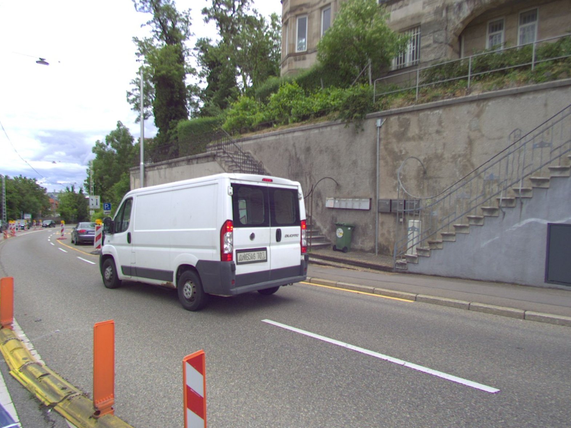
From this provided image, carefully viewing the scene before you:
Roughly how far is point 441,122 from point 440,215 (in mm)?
2371

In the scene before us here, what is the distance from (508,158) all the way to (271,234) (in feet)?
22.3

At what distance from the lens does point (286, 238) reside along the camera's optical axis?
16.9ft

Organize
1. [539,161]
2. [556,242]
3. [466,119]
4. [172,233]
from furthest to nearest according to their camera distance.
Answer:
1. [466,119]
2. [539,161]
3. [556,242]
4. [172,233]

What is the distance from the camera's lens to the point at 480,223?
785 cm

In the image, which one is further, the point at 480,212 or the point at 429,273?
the point at 429,273

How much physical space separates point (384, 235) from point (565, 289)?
15.9 feet

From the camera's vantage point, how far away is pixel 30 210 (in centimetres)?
7664

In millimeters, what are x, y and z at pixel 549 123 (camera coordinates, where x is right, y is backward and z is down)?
(5769, -8236, -1921)

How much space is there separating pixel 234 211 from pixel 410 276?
16.7 ft

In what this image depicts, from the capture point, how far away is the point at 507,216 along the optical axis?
295 inches

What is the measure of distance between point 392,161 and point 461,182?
2.01 m

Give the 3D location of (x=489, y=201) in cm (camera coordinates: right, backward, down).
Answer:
(491, -898, -30)

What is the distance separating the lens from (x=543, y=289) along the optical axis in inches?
272

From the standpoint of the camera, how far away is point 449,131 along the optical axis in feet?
31.5

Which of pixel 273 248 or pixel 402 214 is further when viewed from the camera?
pixel 402 214

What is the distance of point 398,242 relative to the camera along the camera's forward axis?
1077 centimetres

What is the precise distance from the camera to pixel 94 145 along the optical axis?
1055 inches

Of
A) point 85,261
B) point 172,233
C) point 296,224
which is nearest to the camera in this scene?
point 296,224

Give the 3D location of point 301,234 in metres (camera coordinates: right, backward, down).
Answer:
(0.23, -5.40, 0.30)

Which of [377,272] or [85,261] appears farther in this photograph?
[85,261]

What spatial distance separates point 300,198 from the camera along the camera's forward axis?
18.1 feet

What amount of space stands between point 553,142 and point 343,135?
5519 mm
